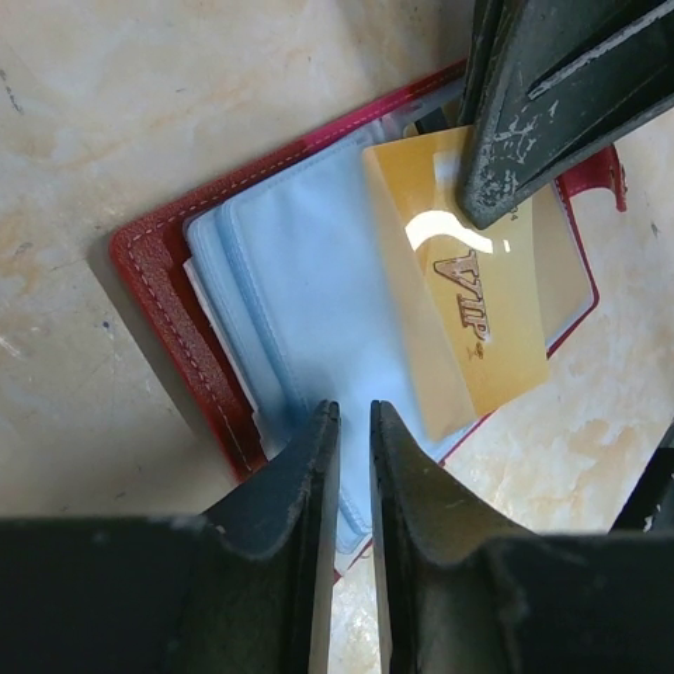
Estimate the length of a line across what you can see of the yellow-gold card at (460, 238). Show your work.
Real size ≈ 8.4 cm
Edge pixels: (434, 134), (501, 403)
Size in the image = √((501 − 434)² + (403 − 134)²) = 277 px
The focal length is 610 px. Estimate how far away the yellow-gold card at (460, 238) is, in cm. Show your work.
Depth = focal length × real size ÷ size in the image = 610 × 8.4 ÷ 277 = 18.5 cm
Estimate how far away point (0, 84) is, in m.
0.115
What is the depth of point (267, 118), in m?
0.151
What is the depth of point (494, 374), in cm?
18.9
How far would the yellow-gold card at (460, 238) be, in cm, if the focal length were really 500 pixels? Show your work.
Depth = focal length × real size ÷ size in the image = 500 × 8.4 ÷ 277 = 15.2 cm
